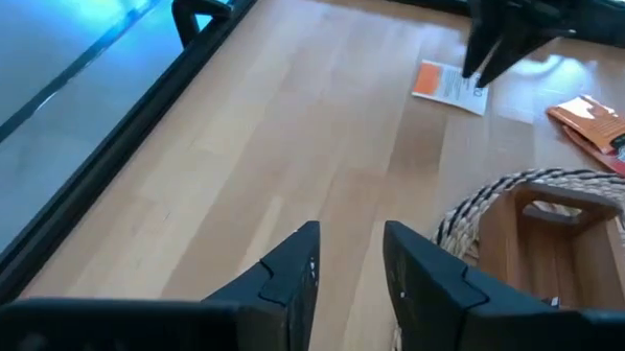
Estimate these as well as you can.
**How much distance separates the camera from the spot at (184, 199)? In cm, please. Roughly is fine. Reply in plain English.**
The spot at (184, 199) has a depth from the camera of 30 cm.

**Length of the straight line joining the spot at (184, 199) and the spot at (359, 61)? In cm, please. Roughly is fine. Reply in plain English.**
The Euclidean distance from the spot at (184, 199) to the spot at (359, 61) measures 27 cm.

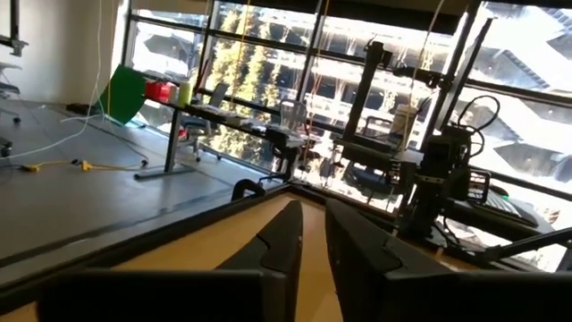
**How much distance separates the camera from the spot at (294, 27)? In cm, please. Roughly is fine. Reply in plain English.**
The spot at (294, 27) has a depth from the camera of 320 cm.

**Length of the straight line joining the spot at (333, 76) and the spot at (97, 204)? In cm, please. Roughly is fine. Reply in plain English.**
The Euclidean distance from the spot at (333, 76) to the spot at (97, 204) measures 249 cm.

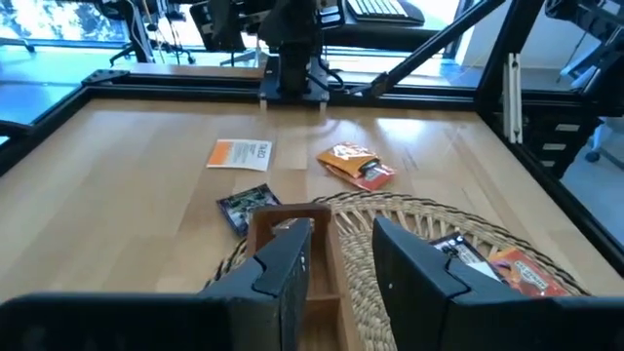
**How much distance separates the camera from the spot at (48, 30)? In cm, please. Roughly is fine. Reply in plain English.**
The spot at (48, 30) has a depth from the camera of 278 cm.

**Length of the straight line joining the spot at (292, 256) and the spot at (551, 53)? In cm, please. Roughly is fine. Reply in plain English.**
The Euclidean distance from the spot at (292, 256) to the spot at (551, 53) measures 342 cm.

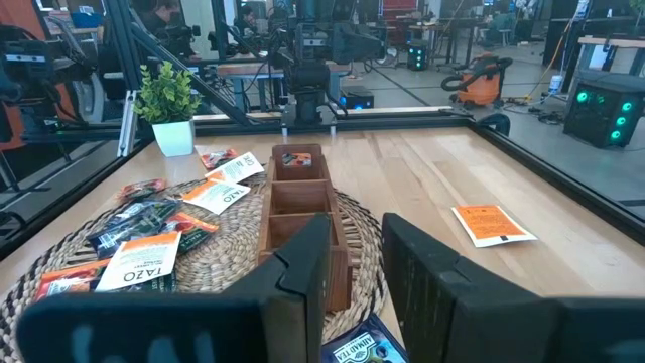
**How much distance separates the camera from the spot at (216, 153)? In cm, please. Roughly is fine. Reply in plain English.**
The spot at (216, 153) has a depth from the camera of 63 cm.

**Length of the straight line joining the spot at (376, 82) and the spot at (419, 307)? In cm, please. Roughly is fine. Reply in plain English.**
The Euclidean distance from the spot at (376, 82) to the spot at (419, 307) measures 370 cm.

